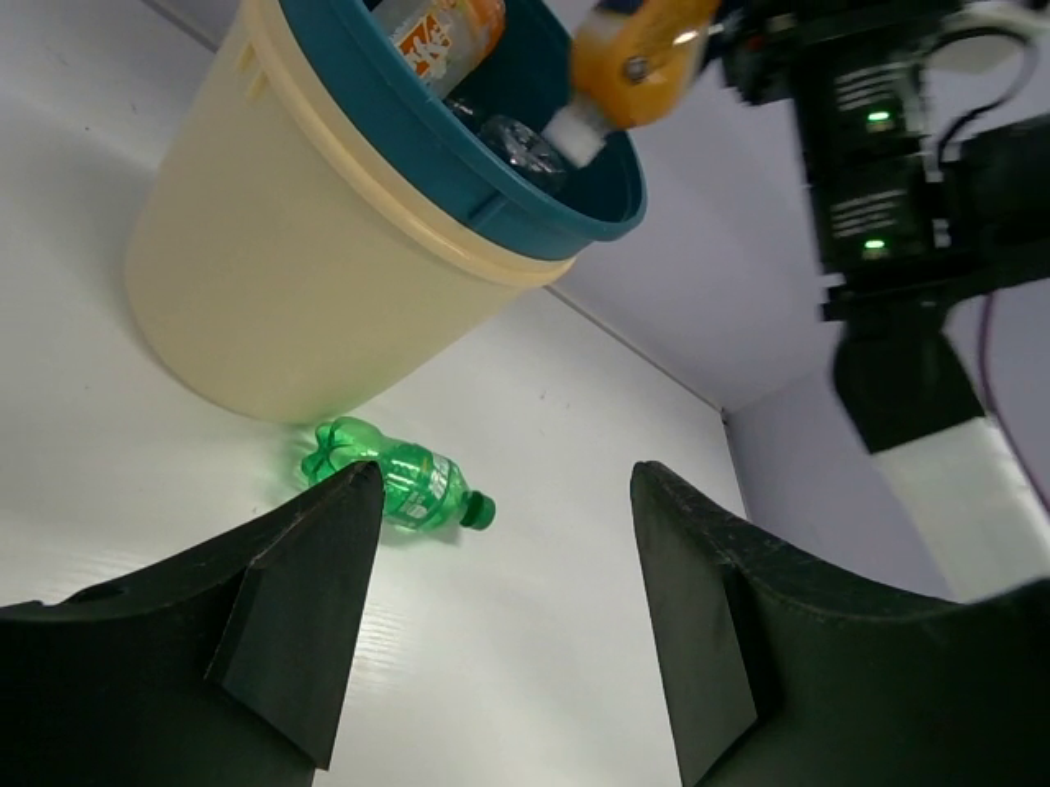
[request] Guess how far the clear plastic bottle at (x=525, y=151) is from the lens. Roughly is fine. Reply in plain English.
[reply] The distance between the camera and the clear plastic bottle at (x=525, y=151) comes out to 40 cm.
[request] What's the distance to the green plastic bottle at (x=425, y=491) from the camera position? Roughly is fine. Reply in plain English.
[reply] The green plastic bottle at (x=425, y=491) lies at roughly 47 cm from the camera.
